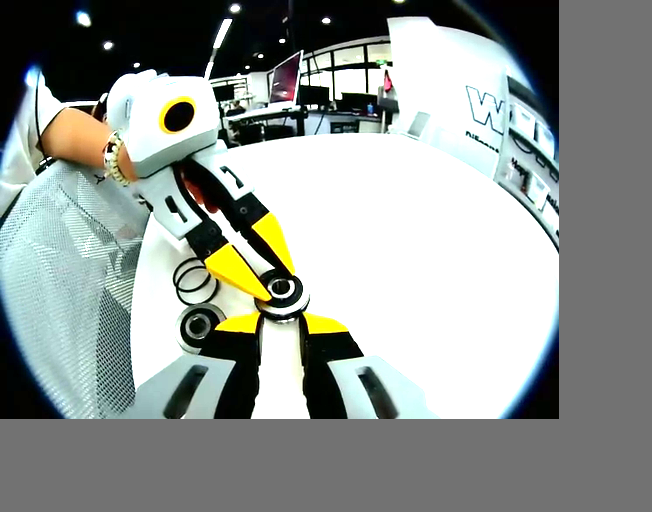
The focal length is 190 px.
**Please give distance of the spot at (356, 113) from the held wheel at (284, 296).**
Straight line: 242.0 cm.

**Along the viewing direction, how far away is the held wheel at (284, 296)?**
Somewhere near 12.2 cm.

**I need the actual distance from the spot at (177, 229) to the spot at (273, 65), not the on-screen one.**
Looks like 599.1 cm.

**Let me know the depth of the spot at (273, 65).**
It's 393.2 cm away.

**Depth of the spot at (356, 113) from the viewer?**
Close to 186.5 cm.

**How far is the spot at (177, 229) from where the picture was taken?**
It's 11.1 cm away.

